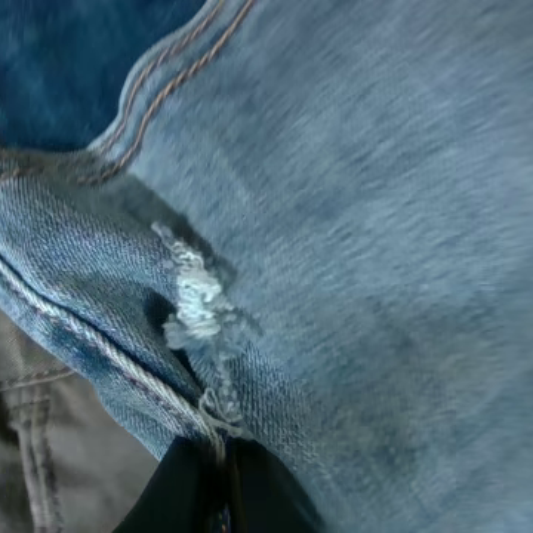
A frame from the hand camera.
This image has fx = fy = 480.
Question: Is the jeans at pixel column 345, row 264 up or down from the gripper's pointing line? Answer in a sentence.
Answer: It's up.

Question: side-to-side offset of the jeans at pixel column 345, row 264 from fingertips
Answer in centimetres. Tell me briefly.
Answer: About 3.2 centimeters to the right.

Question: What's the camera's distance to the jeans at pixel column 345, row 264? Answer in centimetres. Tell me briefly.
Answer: 11.9 centimeters from the camera.

